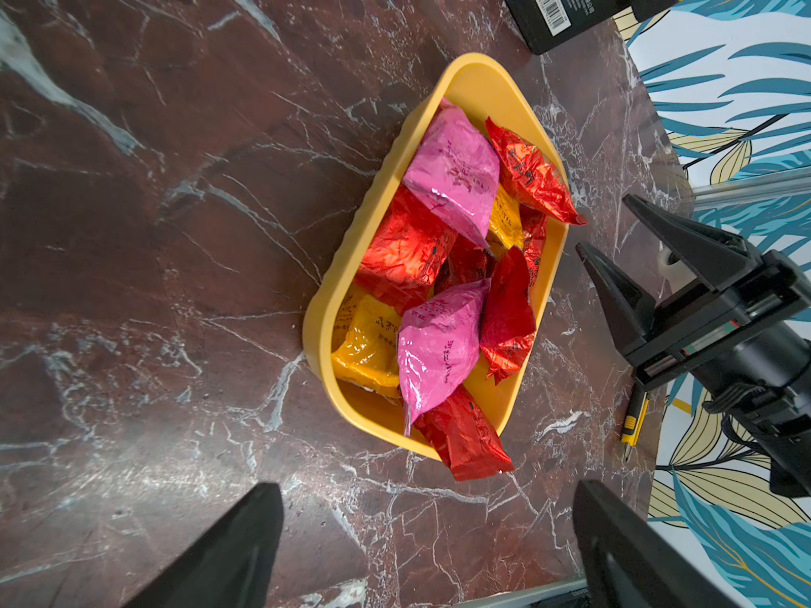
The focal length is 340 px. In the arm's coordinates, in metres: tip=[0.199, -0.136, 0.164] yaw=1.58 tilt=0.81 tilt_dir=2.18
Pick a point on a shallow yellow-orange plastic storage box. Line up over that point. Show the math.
Shallow yellow-orange plastic storage box: at (476, 85)
Going straight down, the gripper lands at: (263, 381)
Gap right in the picture ≈ 0.133 m
Gap up in the picture ≈ 0.190 m
Picture right, in the arm's axes = (cos(yaw), sin(yaw)) = (cos(1.58), sin(1.58)) = (-0.009, 1.000)
Picture up, in the arm's axes = (-sin(yaw), cos(yaw)) = (-1.000, -0.009)
Move = gap right · picture right + gap up · picture up = 0.133 · (-0.009, 1.000) + 0.190 · (-1.000, -0.009) = (-0.191, 0.131) m
Target = tip + move = (0.199, -0.136) + (-0.191, 0.131) = (0.008, -0.005) m
Distance to move = √((-0.191)² + 0.131²) = 0.232 m
Lined up to begin with (within 0.02 m)? 0.232 ≥ 0.02, so no
